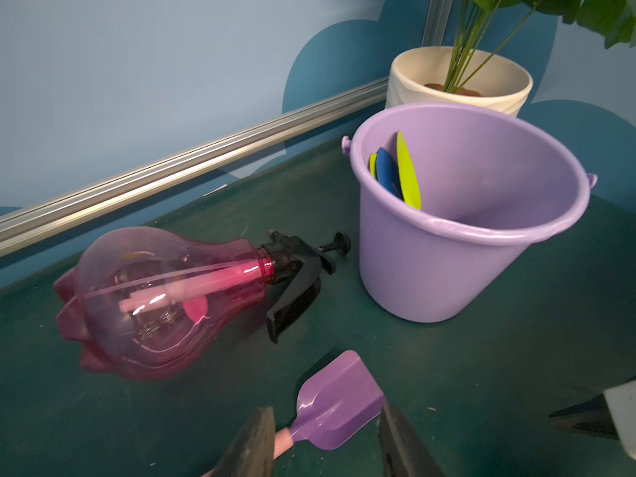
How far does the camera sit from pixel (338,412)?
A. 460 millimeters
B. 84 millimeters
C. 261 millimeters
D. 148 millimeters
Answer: C
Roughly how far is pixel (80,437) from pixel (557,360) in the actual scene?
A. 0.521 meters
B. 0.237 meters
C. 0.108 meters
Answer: A
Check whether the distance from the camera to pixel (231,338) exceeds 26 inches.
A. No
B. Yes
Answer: A
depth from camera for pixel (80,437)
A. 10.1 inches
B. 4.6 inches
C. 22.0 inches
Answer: A
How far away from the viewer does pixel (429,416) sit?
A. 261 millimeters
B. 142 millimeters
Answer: A
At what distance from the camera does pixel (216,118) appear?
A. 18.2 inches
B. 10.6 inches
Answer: A
